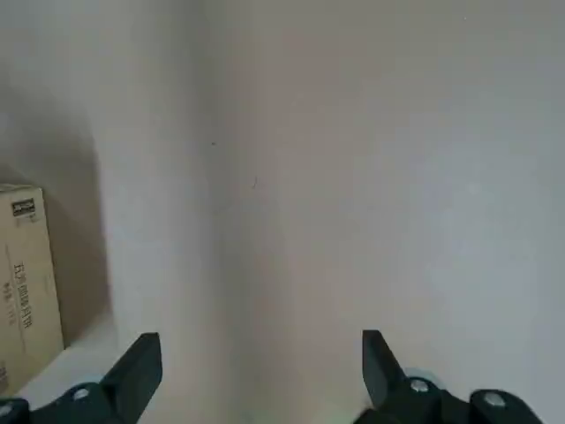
Operator: Judge whether point (484,50) lies more than 0.8 meters away from the camera.
Robot: no
Operator: If I'm looking through this camera, how far away is point (551,373)? (Unit: meters) Just the number.
Robot: 0.637
Operator: What depth would a depth sensor at the camera report for point (317,408)? (Unit: meters) Just the number.
Robot: 0.687
Operator: What's the length of the vector from point (484,50) to point (430,25)? (Unit: meters) Just the number.
Robot: 0.093
Operator: Check: point (354,313) nearer than 1 meter to camera?
Robot: yes
Operator: Out of point (430,25) and point (184,227), which is closer in?
Robot: point (430,25)
Operator: Under 1.4 meters from the camera, point (97,221)?
Robot: yes
Operator: How distant is point (551,373) from point (184,227)? (Unit: meters) Just the number.
Robot: 0.734
